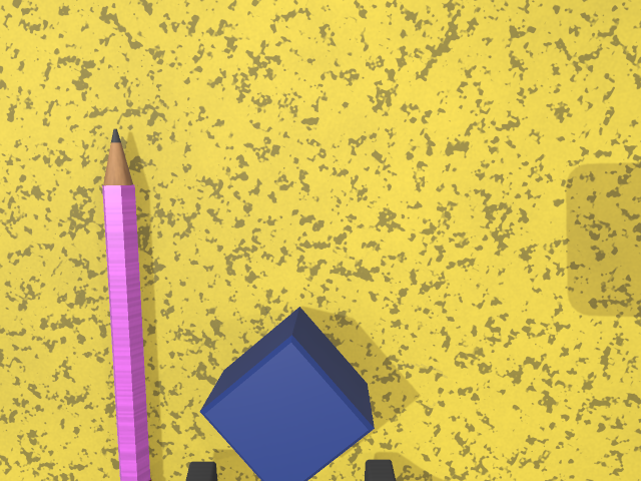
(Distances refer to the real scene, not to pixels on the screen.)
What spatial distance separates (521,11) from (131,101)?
8.9 centimetres

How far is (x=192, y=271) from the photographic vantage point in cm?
12.5

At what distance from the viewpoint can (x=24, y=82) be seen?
12.0 centimetres

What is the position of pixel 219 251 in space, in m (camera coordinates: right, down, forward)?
(-0.024, 0.003, 0.124)

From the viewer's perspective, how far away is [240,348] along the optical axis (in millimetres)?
126

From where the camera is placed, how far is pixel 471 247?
12.2 centimetres

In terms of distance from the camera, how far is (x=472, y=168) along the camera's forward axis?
0.120 metres

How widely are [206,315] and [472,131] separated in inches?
2.96

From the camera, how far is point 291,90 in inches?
4.69

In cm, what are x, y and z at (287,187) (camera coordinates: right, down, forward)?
(-0.8, -1.2, 12.2)

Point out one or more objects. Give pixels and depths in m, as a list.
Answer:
- cube (290, 403): 0.102 m
- pencil (125, 316): 0.119 m

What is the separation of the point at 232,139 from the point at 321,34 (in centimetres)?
3.1

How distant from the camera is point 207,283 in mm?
125

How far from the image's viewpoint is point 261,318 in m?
0.125
